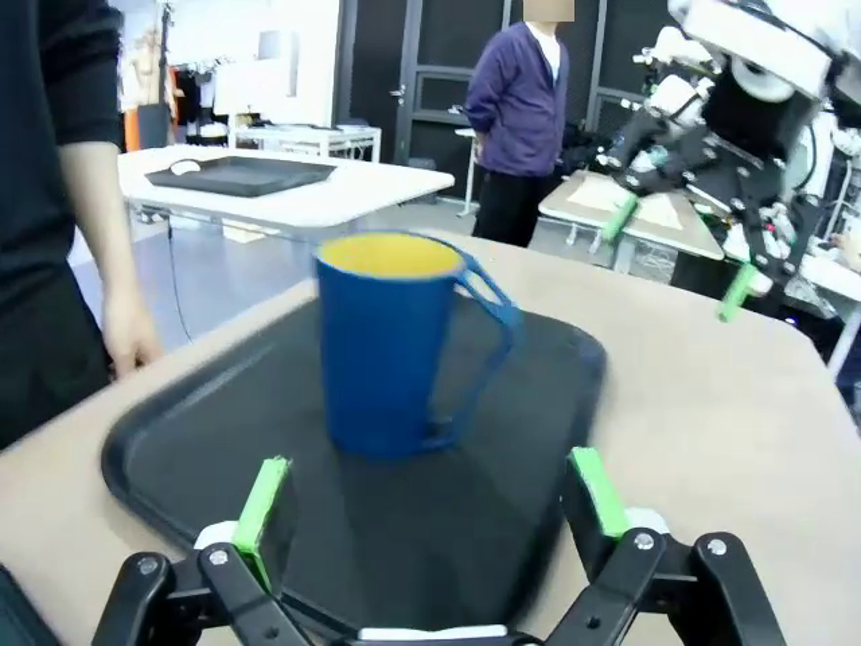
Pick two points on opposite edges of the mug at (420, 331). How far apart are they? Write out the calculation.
Real size ≈ 12.8 cm
Edge pixels: (414, 233), (428, 449)
Apparent size = √((428 − 414)² + (449 − 233)²) = 216 px
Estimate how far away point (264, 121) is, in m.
4.190
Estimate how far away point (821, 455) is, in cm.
30.0
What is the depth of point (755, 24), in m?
0.168
